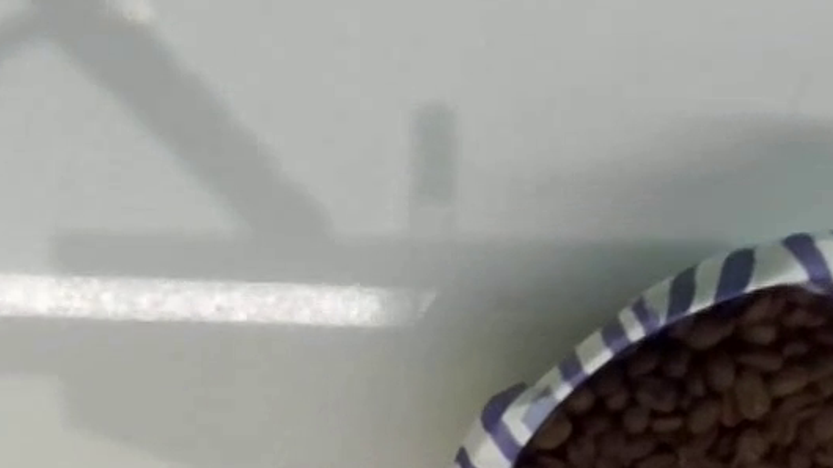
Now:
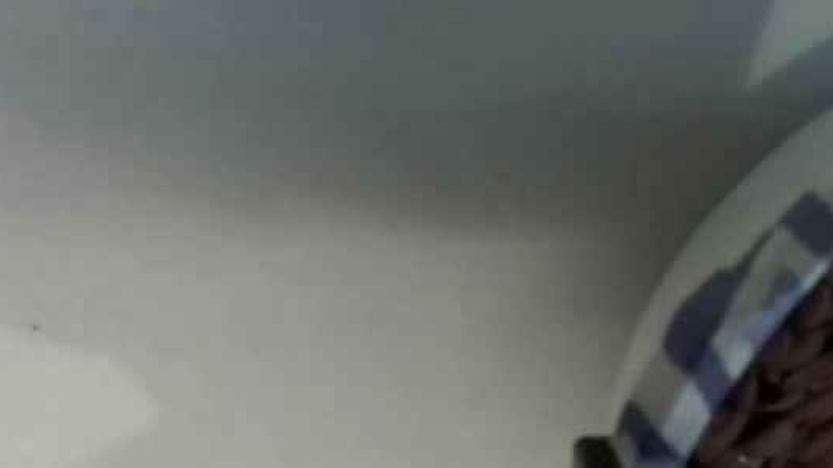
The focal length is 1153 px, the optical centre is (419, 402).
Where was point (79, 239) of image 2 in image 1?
[266, 438]
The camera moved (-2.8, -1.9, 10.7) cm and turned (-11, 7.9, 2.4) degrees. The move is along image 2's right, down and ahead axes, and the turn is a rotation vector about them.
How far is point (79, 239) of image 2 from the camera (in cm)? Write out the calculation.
Match in image 1: (266, 438)
Lens distortion: small
Corrected for the turn = (266, 438) rotated by (11, -7.9, -2.4) degrees = (94, 223)
Parallax in y = 223 − 239 = -16 px
Pixels from centre = 223 − 402 = -179 px
Depth = (focal length × move down − pixels from centre × move ahead) ÷ parallax = (1153 × (-1.9) − (-179) × 10.7) ÷ (-16) = (-2190.7 − (-1915.3)) ÷ (-16) = -275.4 ÷ (-16) = 17.2 cm
